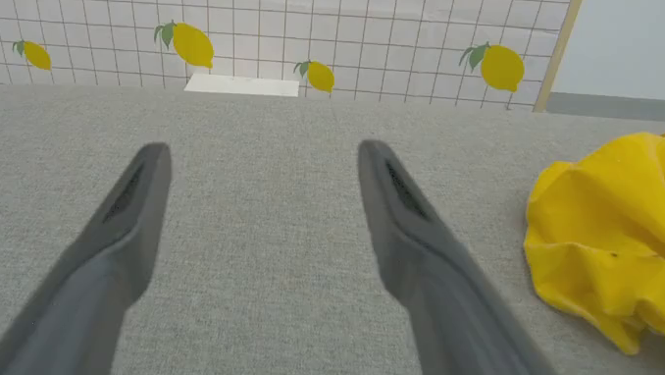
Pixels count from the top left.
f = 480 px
**Which object lies further away from the lens, the spot at (567, 77) or the spot at (397, 39)? Answer in JSON.**
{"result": "spot at (567, 77)"}

**Which object lies further away from the lens, the spot at (570, 164) or the spot at (276, 76)? Answer in JSON.**
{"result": "spot at (276, 76)"}

**Which object lies further away from the lens, the spot at (44, 234) or the spot at (495, 62)? Answer in JSON.**
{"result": "spot at (495, 62)"}

**Range to the spot at (616, 1), in meters? A rough figure will do. Answer in JSON.**
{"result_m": 1.02}

